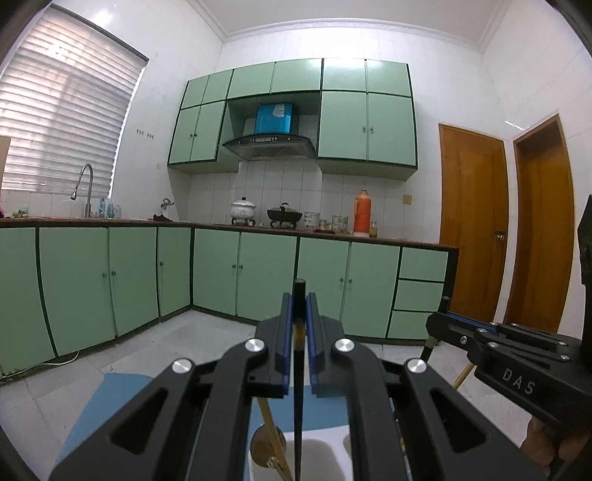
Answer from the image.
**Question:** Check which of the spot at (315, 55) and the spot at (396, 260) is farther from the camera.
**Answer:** spot at (315, 55)

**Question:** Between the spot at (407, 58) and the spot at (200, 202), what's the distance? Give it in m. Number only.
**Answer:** 3.00

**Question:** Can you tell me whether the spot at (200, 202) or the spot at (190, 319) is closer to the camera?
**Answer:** spot at (190, 319)

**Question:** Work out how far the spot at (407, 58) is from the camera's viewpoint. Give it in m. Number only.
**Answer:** 1.89

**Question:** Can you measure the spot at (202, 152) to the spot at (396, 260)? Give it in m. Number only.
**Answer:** 1.92

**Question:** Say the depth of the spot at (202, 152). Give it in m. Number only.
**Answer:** 1.99

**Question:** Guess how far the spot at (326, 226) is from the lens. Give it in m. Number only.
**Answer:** 1.80

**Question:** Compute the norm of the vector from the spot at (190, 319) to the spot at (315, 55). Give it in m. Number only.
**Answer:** 3.09

